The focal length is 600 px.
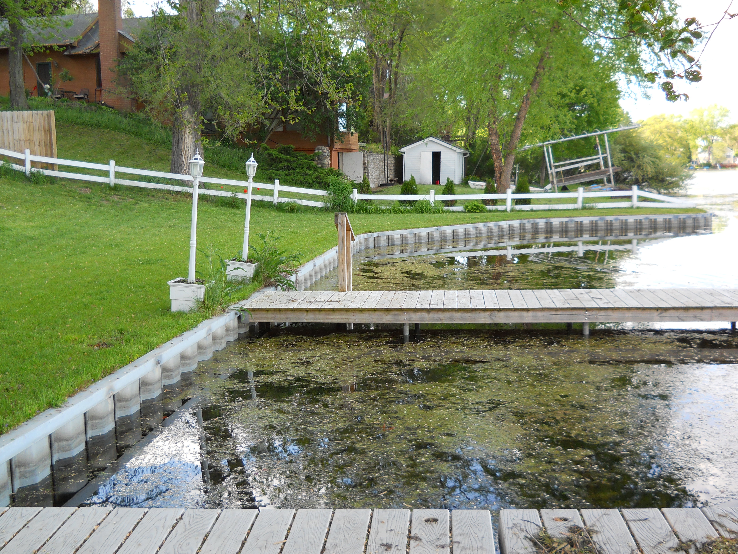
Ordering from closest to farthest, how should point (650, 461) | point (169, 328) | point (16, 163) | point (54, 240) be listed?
point (650, 461) → point (169, 328) → point (54, 240) → point (16, 163)

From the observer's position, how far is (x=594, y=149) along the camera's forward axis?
34.6 meters

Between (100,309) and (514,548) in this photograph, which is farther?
(100,309)

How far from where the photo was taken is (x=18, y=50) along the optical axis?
75.5 feet

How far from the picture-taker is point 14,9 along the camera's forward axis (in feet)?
65.9

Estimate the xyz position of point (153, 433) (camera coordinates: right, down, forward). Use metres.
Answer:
(-1.71, 1.24, 4.77)

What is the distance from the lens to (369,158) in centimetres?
3300

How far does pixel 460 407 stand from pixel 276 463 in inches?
67.7

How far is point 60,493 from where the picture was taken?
12.7 feet

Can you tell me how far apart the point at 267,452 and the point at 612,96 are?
24.8 m

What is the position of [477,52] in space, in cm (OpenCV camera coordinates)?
(384, -794, 2130)

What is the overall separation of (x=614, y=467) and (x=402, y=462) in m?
1.44

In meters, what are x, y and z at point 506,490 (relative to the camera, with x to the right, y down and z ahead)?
(0.87, 1.34, 3.79)

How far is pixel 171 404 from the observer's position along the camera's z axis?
536cm

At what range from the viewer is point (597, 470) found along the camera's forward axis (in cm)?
404

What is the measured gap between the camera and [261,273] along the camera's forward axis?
8789 millimetres

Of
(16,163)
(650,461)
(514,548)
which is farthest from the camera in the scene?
(16,163)

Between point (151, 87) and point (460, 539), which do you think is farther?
point (151, 87)

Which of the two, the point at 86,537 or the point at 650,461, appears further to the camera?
the point at 650,461

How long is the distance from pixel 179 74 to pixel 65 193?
14.9 ft

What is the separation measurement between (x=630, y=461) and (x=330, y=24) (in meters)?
6.72

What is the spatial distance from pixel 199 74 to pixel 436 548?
1625 centimetres

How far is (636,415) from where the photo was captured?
4934 millimetres
